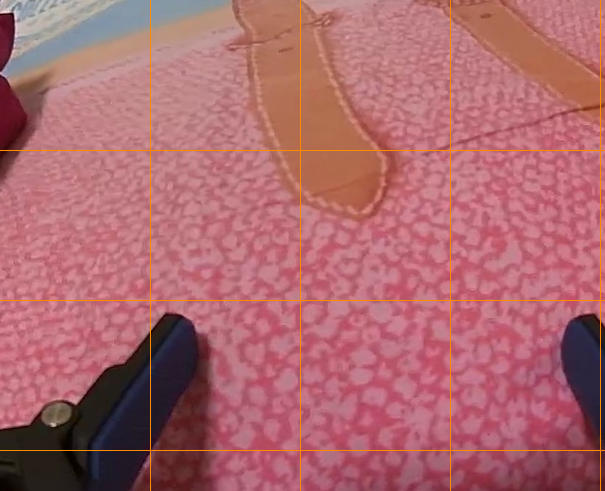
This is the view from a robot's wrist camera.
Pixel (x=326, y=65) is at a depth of eight inches.
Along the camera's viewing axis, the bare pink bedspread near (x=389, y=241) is five inches out.
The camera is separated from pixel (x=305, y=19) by ten inches.
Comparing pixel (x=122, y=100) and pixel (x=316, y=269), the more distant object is pixel (x=122, y=100).
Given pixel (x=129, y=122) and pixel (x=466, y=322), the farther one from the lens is pixel (x=129, y=122).
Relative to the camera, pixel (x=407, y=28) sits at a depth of nine inches.
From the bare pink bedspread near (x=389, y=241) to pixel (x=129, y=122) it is six inches.
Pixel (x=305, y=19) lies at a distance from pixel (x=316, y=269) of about seven inches.
